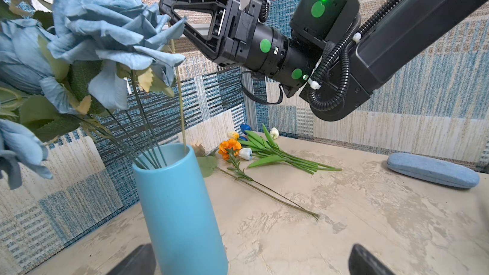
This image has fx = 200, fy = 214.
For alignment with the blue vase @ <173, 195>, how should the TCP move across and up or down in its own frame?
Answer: Left 8.5 centimetres, down 7.1 centimetres.
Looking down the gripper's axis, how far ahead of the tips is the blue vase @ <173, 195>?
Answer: ~12.2 centimetres.
